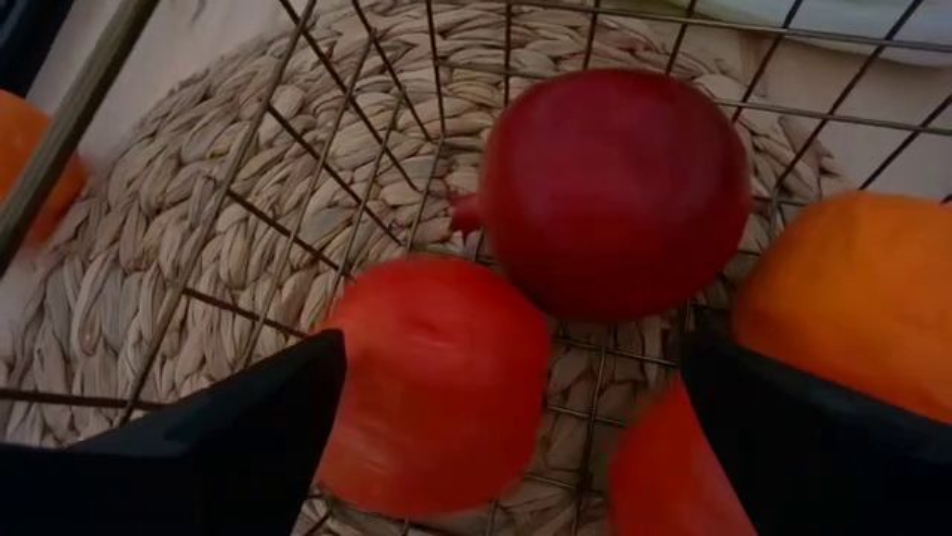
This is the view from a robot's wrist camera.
> How far forward along the tool axis does the red fruit @ (424, 378) sit relative to the gripper's fingertips?
Looks like 0.7 cm.
> vertical gripper-frame offset to the orange @ (854, 304)?
Nudge it 0.7 cm up.
> Verify: TCP axis passes within 2 cm of the dark red apple @ (613, 189). Yes or no?
No.
> Need the left-right offset of the red fruit @ (424, 378) wrt the fingertips.
2.4 cm to the left, more or less.
> Please report the left/right offset of the orange @ (854, 304) from the gripper.
Estimate: 8.4 cm to the right.
> I need the approach-axis distance from the fingertips to the dark red apple @ (613, 189).
Around 2.5 cm forward.
